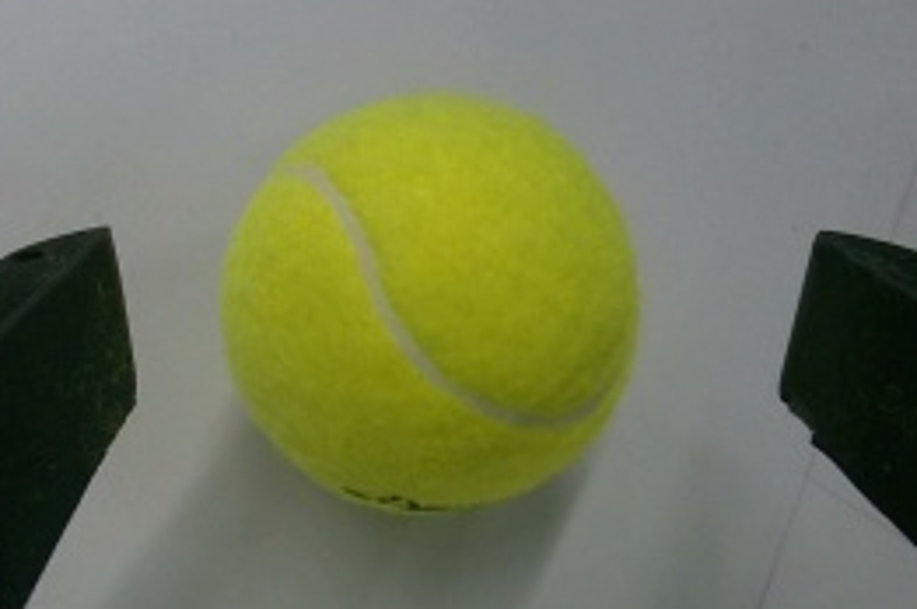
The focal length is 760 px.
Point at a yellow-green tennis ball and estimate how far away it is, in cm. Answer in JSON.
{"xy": [432, 267], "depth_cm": 9.3}
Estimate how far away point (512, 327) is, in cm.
9.4
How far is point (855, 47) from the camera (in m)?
0.234
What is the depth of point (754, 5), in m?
0.236
